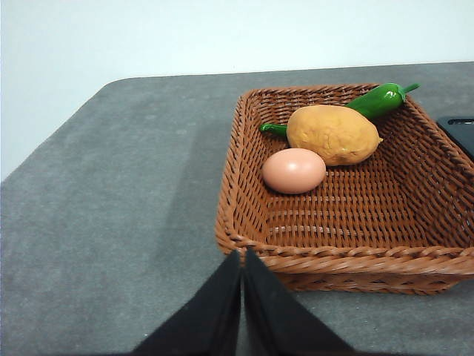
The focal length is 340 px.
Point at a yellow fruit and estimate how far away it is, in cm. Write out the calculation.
Location: (336, 133)
Edges: (293, 113), (371, 153)
Size in pixels = √((371 - 293)² + (153 - 113)²) = 88 px
Actual size ≈ 9.0 cm
Distance from the camera = focal length · actual size / size in pixels = 340 · 9.0 / 88 = 34.8 cm
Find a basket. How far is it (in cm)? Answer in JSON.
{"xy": [386, 225], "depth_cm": 28.7}
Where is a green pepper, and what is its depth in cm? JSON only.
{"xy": [384, 98], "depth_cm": 36.8}
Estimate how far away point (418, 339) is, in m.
0.213
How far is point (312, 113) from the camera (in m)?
0.345
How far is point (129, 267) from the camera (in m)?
0.274
